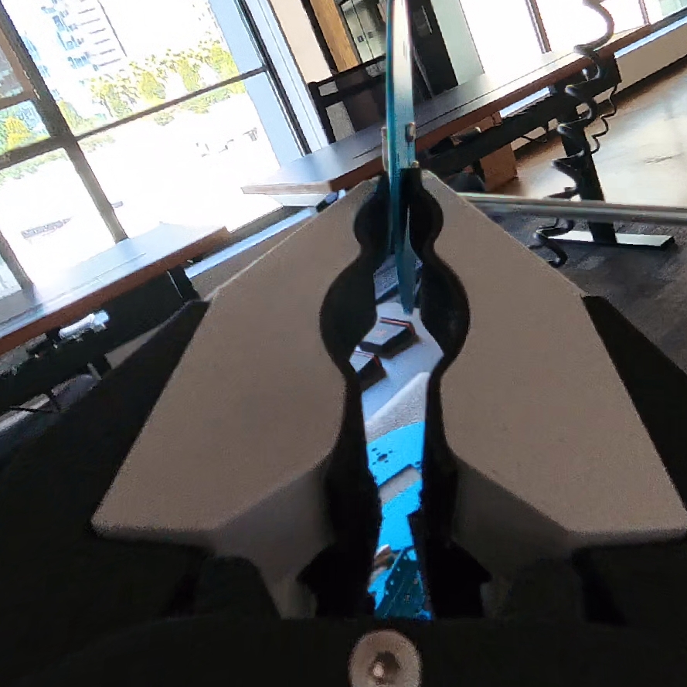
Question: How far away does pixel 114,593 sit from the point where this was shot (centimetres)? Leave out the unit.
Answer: 7

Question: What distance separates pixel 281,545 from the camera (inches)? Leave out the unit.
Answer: 3

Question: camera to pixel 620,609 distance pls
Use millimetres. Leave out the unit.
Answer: 61

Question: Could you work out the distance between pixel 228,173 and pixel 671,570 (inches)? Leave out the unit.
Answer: 150

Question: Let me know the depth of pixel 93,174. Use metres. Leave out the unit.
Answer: 3.30

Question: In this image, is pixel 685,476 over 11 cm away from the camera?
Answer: no

